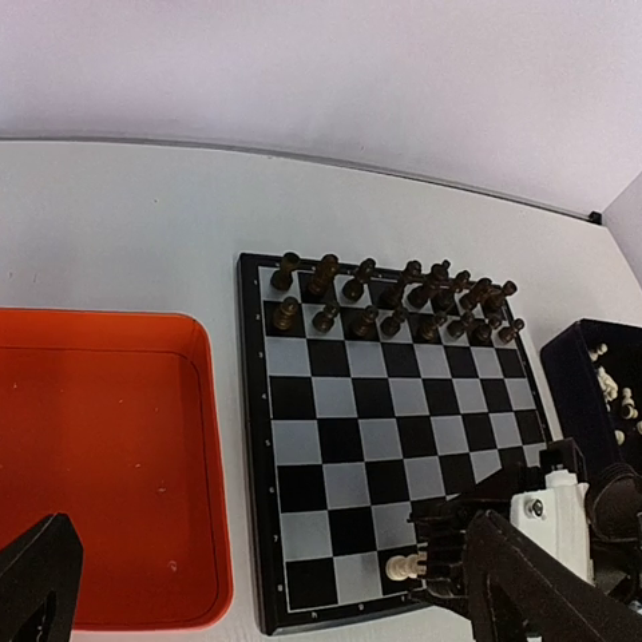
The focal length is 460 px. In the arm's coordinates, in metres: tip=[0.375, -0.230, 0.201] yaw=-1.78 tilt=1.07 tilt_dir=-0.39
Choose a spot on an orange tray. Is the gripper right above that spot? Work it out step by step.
Orange tray: at (58, 443)
Where the gripper would land: (177, 571)
Error right in the picture ≈ -0.084 m
Error up in the picture ≈ 0.073 m
Picture right, in the arm's axes = (cos(yaw), sin(yaw)) = (cos(-1.78), sin(-1.78)) = (-0.208, -0.978)
Picture up, in the arm's axes = (-sin(yaw), cos(yaw)) = (0.978, -0.208)
Move = error right · picture right + error up · picture up = -0.084 · (-0.208, -0.978) + 0.073 · (0.978, -0.208) = (0.089, 0.067) m
Target = tip + move = (0.375, -0.230) + (0.089, 0.067) = (0.464, -0.163) m
Length of the move = √(0.089² + 0.067²) = 0.111 m
Lined up (within 0.02 m)? 0.111 ≥ 0.02, so no
